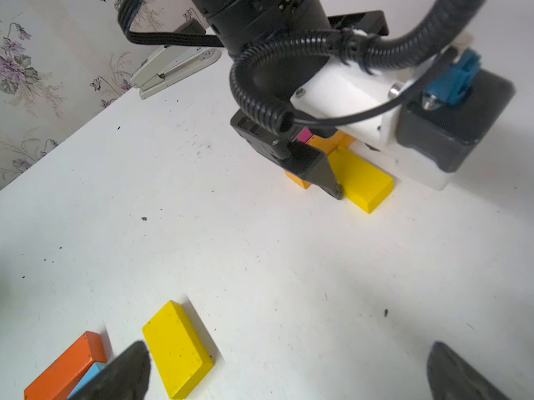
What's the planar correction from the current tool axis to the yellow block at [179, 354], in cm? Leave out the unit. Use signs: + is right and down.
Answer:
(-7.5, 9.5)
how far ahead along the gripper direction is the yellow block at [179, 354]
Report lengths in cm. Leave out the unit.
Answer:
6.9
